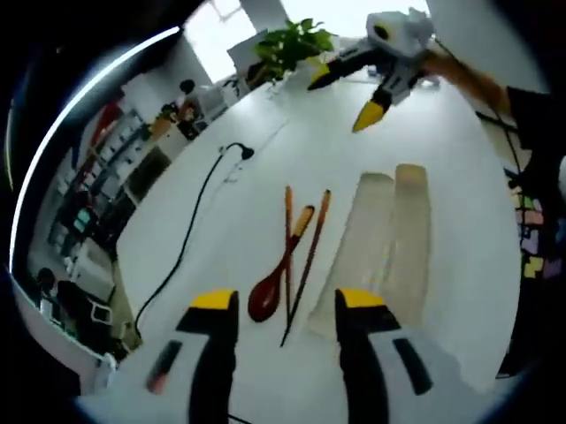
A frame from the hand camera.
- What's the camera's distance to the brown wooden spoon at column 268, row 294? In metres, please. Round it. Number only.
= 0.21
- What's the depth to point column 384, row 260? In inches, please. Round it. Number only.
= 8
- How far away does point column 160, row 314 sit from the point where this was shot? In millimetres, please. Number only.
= 261
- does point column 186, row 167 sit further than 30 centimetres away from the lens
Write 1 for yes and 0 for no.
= 1
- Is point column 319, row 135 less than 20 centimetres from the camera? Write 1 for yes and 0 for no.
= 0
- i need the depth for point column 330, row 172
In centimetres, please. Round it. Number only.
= 32
